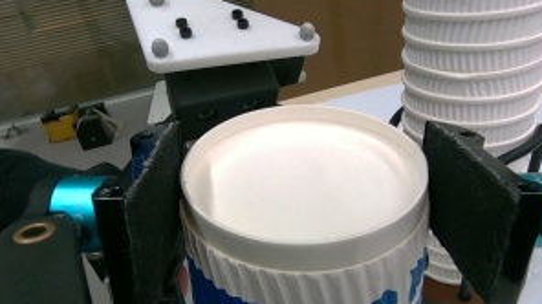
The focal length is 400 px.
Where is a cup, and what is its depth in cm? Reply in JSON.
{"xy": [299, 255], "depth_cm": 7.7}
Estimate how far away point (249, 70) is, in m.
0.172
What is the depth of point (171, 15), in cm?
16.2
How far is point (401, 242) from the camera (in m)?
0.083
